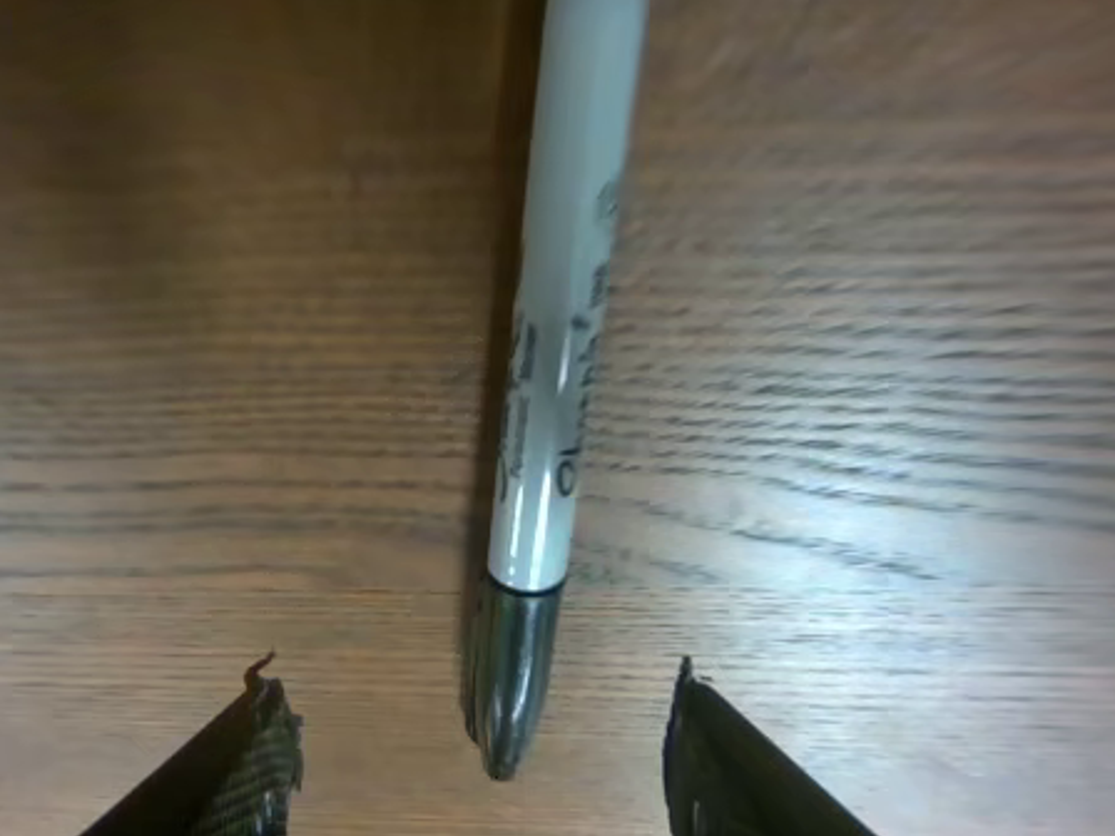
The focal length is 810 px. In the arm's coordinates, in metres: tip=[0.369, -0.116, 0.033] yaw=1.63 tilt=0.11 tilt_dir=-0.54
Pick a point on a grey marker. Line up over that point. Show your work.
Grey marker: pixel (593, 43)
Where the gripper would land: (497, 541)
Offset right in the picture ≈ 0.010 m
Offset up in the picture ≈ 0.070 m
Picture right, in the arm's axes = (cos(yaw), sin(yaw)) = (cos(1.63), sin(1.63)) = (-0.059, 0.998)
Picture up, in the arm's axes = (-sin(yaw), cos(yaw)) = (-0.998, -0.059)
Move = offset right × picture right + offset up × picture up = 0.010 × (-0.059, 0.998) + 0.070 × (-0.998, -0.059) = (-0.070, 0.006) m
New position = tip + move = (0.369, -0.116) + (-0.070, 0.006) = (0.299, -0.110) m
Length of the move = √((-0.070)² + 0.006²) = 0.070 m
Lined up before moving (within 0.02 m)? 0.070 ≥ 0.02, so no
